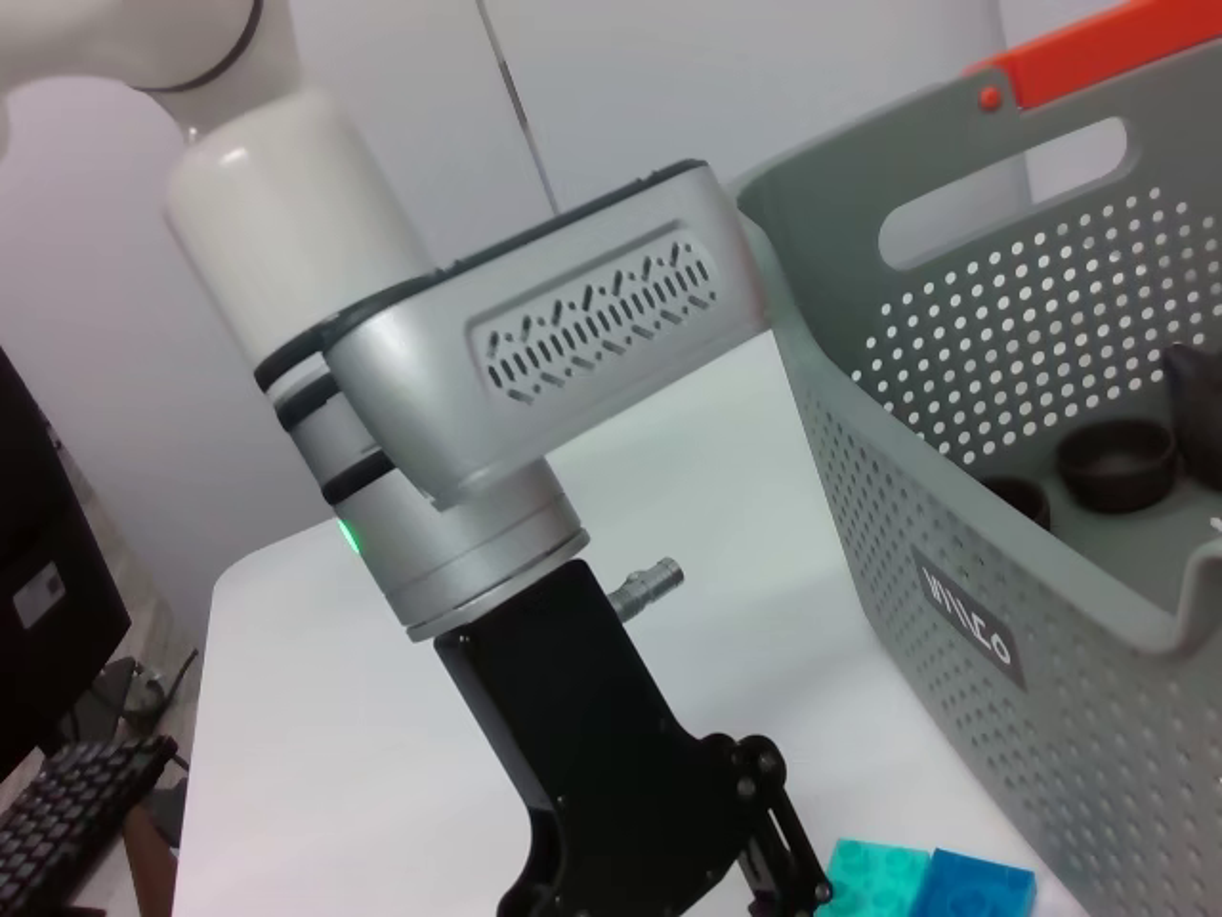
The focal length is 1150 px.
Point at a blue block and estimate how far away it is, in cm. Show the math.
Position in the image: (980, 889)
Endpoints: (923, 882), (1035, 882)
Size in the image = 1035 - 923 = 112 px
Real size: about 3.3 cm
Distance = focal length * real size / size in the image = 1150 * 3.3 / 112 = 33.9 cm
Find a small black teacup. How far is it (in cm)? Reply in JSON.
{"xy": [1117, 459], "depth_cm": 49.2}
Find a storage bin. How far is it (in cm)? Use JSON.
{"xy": [955, 442], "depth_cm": 49.3}
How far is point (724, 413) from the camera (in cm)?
67.3
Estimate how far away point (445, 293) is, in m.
0.263
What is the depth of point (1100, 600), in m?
0.234
